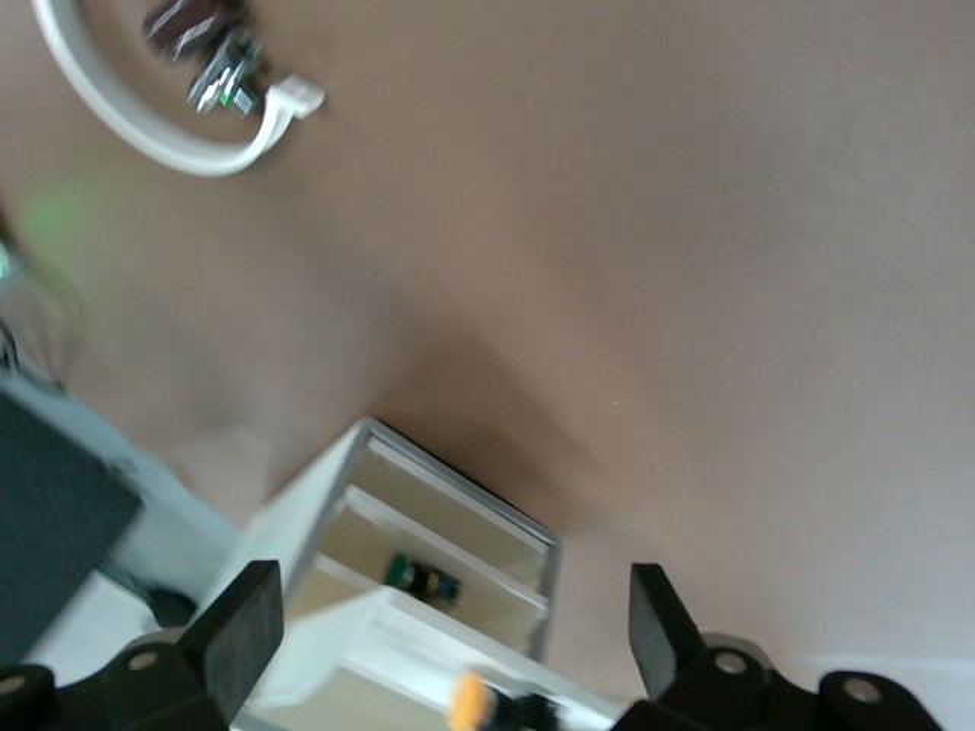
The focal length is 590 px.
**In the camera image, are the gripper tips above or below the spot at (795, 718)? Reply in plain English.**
The gripper tips appear above the spot at (795, 718) in the camera image.

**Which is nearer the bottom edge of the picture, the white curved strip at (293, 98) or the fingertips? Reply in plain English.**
The fingertips are closer to the bottom edge than the white curved strip at (293, 98).

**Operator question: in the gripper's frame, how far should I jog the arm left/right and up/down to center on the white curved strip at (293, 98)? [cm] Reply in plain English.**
To line the gripper up with the white curved strip at (293, 98) in its own frame, it should move 11.4 cm left and 21.4 cm up.

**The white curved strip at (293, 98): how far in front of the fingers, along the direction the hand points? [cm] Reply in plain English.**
Projected onto the approach axis, the distance from the fingertips to the white curved strip at (293, 98) comes to 22.0 cm.

